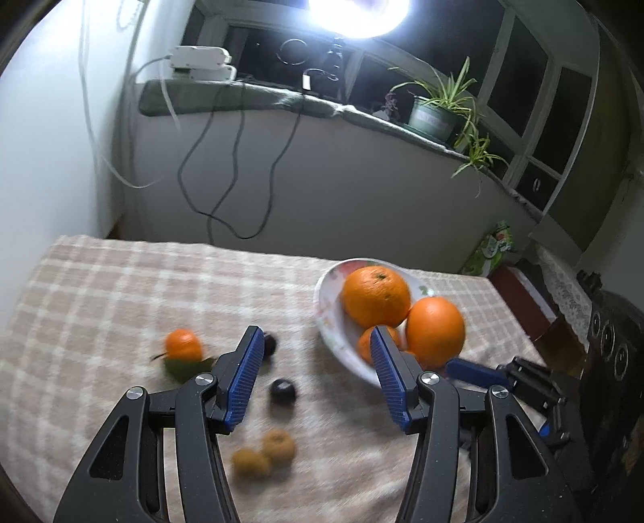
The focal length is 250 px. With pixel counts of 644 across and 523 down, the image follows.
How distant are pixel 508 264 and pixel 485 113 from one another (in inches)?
46.05

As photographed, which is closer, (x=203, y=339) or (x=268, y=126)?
(x=203, y=339)

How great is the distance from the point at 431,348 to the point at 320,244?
1.708ft

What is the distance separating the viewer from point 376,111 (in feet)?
3.552

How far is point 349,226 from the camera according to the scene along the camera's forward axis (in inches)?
26.53

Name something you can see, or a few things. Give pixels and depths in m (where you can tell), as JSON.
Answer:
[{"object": "leaf", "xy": [183, 370], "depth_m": 0.157}, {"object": "white box", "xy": [199, 60]}, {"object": "potted plant", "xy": [435, 112], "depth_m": 0.533}, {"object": "dark appliance", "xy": [612, 334]}, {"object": "floral white plate", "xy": [326, 305], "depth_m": 0.248}]

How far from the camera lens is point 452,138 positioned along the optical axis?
57.7cm

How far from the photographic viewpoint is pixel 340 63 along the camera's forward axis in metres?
0.474

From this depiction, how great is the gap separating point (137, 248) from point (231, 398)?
0.277 meters

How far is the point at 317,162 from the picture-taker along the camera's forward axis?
52.9cm

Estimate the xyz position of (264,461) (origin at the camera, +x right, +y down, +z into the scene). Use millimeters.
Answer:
(-36, 131, 127)

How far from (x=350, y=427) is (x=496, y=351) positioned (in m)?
0.288

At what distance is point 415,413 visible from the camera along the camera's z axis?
6.6 centimetres

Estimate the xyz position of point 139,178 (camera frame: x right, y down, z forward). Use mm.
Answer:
(-415, -207, 439)

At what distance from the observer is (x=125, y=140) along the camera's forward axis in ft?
1.214

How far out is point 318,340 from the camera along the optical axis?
246 mm

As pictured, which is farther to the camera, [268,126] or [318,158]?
[318,158]

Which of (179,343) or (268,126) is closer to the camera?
(179,343)
